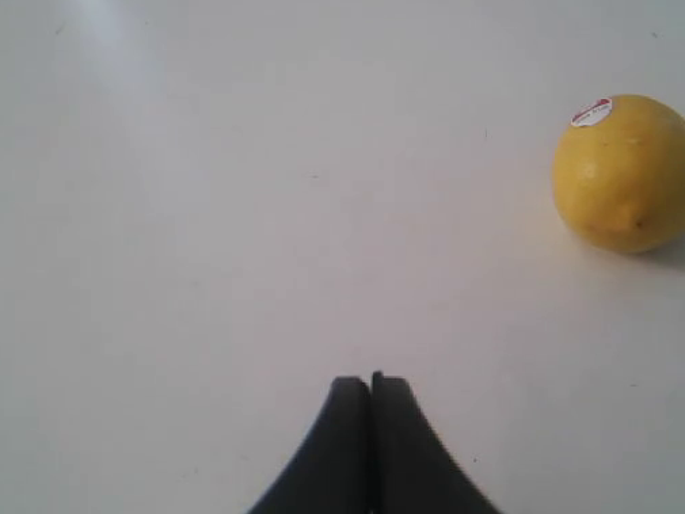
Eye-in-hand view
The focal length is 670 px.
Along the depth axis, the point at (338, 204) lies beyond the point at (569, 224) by 4.6 cm.
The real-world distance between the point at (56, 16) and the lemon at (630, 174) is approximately 38.9 cm.
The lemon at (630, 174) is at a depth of 23.2 cm.
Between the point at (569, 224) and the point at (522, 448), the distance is 8.9 cm.
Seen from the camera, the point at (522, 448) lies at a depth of 22.1 cm.
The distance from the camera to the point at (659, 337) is 24.2 cm.
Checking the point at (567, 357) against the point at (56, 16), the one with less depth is the point at (567, 357).
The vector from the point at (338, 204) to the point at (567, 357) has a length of 12.1 cm.
